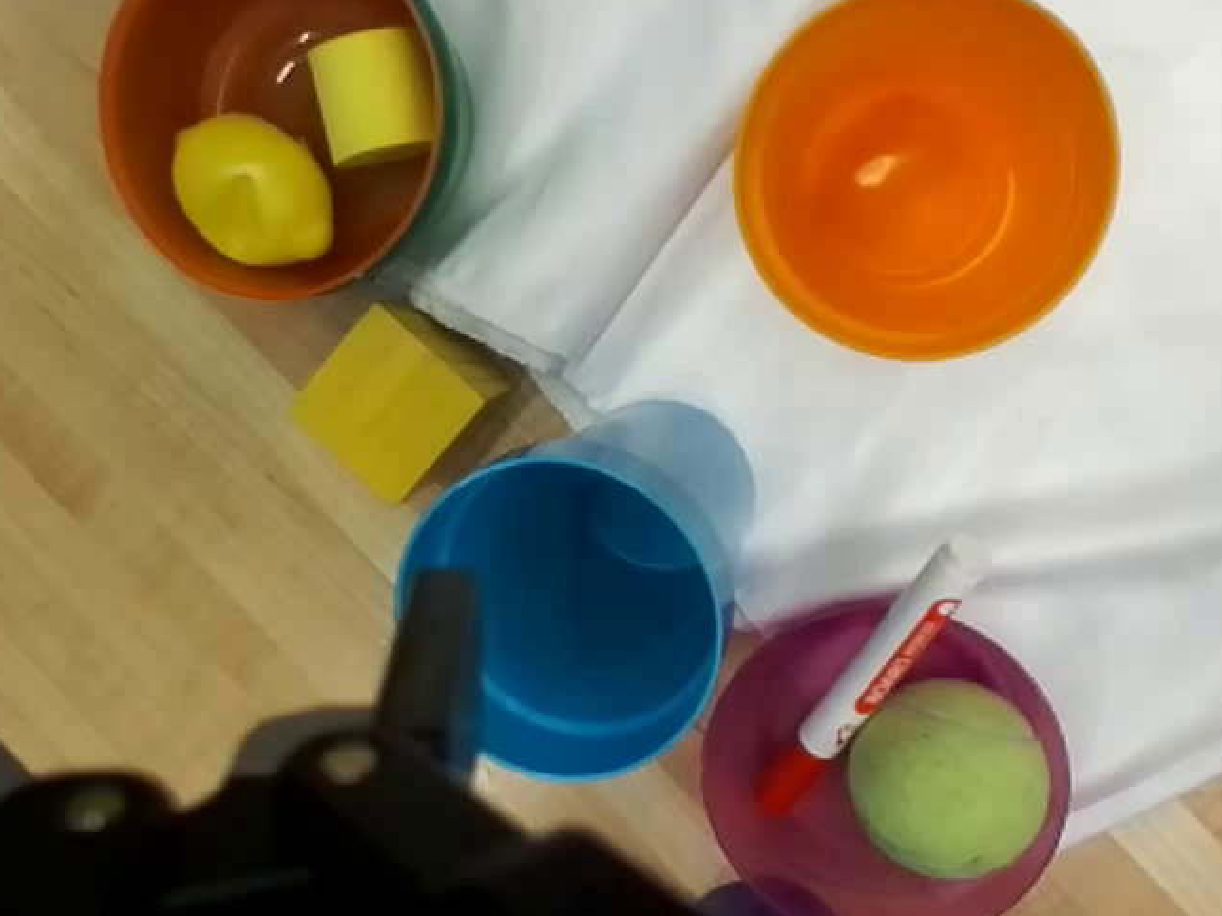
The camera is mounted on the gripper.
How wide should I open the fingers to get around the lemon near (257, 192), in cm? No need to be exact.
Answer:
5
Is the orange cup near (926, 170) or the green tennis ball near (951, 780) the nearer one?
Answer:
orange cup
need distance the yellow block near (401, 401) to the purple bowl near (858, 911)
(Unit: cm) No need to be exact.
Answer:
24
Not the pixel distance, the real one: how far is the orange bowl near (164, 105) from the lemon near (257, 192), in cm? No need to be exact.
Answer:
6
